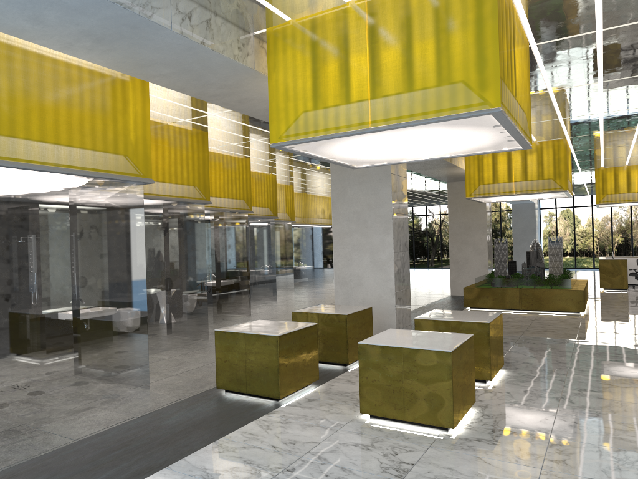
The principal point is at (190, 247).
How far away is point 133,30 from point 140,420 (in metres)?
5.59

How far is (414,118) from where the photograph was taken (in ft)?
22.3

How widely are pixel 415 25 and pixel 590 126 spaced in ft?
42.4

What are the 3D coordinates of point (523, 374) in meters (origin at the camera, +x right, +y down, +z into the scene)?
(6.45, 2.45, 10.28)

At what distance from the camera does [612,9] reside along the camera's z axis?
7.69m

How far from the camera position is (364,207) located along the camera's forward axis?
548 inches

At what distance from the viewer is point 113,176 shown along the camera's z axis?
916 cm

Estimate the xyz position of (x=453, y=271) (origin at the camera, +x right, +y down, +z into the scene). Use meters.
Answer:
(12.54, 1.14, 25.25)

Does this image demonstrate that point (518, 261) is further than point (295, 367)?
Yes

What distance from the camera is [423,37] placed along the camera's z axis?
6713 millimetres

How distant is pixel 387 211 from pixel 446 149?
15.9 feet

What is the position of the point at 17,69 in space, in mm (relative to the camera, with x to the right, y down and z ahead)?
(-2496, -2591, 7744)

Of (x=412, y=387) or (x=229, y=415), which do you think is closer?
(x=412, y=387)

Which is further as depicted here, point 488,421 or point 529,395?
point 529,395

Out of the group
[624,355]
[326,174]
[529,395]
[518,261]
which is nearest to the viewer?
[529,395]

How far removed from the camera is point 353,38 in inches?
286

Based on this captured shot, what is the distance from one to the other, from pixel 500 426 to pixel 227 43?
6652 millimetres

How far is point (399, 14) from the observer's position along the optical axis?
22.6ft

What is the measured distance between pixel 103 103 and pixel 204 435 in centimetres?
558

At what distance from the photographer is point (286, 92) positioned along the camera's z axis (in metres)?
7.90

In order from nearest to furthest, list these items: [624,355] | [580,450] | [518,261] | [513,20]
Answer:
[580,450]
[513,20]
[624,355]
[518,261]

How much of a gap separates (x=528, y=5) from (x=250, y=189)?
503 inches

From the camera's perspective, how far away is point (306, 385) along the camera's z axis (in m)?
9.53
